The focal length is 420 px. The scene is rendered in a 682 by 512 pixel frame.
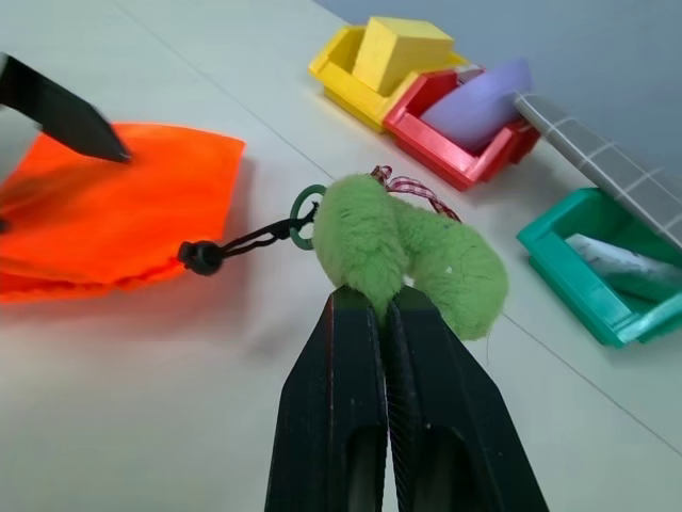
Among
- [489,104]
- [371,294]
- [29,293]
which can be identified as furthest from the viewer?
[489,104]

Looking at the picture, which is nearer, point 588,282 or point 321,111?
point 588,282

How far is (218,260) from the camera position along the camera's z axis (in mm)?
218

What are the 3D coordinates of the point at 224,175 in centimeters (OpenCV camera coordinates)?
(-8.5, -6.2, 32.5)

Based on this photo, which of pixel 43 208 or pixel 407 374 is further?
pixel 43 208

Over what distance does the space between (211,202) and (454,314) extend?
0.23 meters

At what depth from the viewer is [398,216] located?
11.9 cm

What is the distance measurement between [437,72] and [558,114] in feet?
0.48

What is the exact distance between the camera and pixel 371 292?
0.09 meters

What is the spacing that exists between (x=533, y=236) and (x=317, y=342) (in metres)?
0.33

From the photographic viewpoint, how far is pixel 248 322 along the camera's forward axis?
0.26 metres

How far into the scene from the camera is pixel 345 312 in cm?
8.0

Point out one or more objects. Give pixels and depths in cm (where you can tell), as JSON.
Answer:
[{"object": "fuzzy green plush", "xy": [410, 251]}, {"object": "whitish tube", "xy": [623, 268], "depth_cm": 35.9}, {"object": "green ring", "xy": [306, 202]}]

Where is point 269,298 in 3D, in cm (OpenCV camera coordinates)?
(-4.3, 2.8, 27.5)

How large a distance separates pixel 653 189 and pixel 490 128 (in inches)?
6.07

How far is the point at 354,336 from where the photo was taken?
0.07m

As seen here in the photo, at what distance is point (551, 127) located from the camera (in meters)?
0.36

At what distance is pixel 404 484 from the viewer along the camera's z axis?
0.07m
